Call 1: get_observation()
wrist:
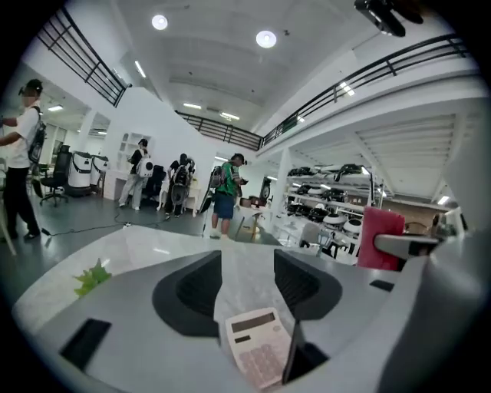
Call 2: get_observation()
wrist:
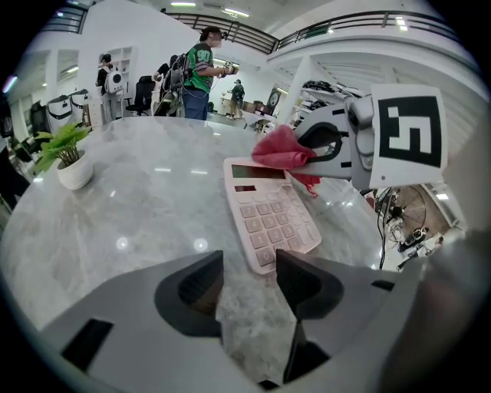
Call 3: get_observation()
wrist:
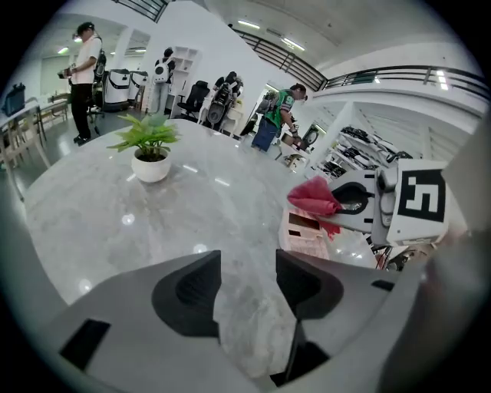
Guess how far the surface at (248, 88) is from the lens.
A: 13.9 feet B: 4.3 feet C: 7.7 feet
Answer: C
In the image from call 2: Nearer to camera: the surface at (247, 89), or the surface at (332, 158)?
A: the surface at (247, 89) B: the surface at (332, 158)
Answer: B
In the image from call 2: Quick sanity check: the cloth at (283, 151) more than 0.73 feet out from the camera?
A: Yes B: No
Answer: B
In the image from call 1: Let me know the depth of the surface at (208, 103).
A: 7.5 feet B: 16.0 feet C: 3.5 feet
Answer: B
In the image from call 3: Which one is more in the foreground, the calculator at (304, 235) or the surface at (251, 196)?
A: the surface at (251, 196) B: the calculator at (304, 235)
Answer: B
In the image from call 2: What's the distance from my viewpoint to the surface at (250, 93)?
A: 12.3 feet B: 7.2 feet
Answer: A
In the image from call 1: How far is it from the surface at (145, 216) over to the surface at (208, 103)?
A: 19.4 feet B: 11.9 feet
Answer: A
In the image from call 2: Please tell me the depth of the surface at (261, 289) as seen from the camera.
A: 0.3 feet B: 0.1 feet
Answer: A
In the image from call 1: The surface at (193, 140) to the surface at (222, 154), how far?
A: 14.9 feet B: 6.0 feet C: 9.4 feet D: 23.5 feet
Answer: B
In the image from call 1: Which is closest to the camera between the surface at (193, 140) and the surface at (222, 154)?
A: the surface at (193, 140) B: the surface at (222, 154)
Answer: A
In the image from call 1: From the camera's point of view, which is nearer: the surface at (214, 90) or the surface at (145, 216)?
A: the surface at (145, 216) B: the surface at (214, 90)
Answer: A
